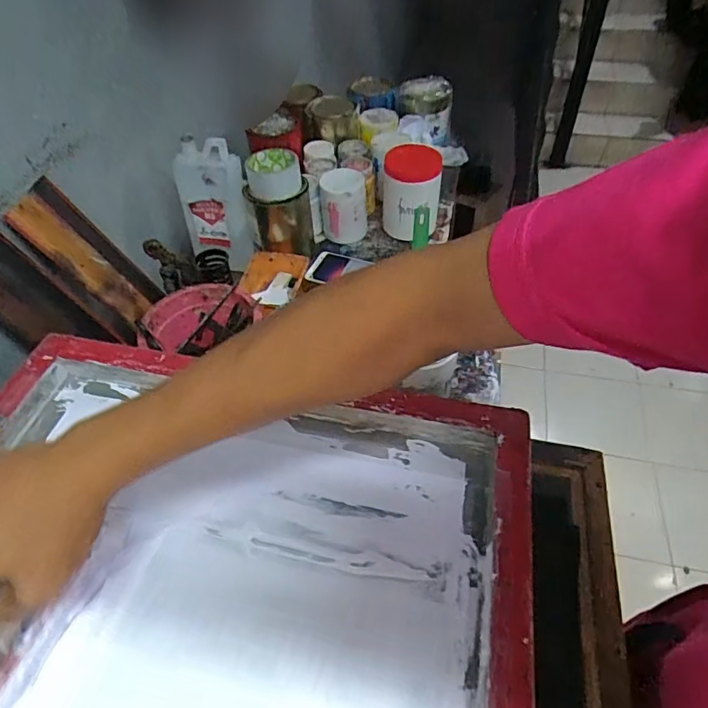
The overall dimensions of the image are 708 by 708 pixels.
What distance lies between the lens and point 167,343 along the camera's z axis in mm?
687

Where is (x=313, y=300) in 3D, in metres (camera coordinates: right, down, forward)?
(-0.024, -0.032, 0.303)

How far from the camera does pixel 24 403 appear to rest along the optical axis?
49.2 cm

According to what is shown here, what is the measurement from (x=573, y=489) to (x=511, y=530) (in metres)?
0.100

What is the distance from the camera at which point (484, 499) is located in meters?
0.443

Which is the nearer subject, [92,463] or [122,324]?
[92,463]

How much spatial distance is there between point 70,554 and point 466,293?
0.273m

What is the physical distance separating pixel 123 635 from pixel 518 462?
33.9cm

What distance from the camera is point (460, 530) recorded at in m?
0.426

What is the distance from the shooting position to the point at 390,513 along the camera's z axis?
17.26 inches

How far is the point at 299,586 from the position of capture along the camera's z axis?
1.305 feet

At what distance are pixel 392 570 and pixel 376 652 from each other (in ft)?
0.193

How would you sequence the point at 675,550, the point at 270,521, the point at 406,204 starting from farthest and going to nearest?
the point at 675,550
the point at 406,204
the point at 270,521

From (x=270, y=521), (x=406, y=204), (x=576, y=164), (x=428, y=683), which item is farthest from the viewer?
(x=576, y=164)

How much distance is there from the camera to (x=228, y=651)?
0.370 m

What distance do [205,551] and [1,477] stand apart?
172 millimetres

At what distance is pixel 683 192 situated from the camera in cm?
20.2

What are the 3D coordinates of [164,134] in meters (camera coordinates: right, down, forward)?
(-0.355, -0.411, 0.941)

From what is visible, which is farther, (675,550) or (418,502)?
(675,550)

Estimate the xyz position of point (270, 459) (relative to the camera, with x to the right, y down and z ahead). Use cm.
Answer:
(-7.8, 9.8, 47.1)

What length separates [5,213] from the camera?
59.8 centimetres

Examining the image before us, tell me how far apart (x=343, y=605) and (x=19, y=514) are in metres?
0.235

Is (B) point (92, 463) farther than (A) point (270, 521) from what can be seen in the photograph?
No
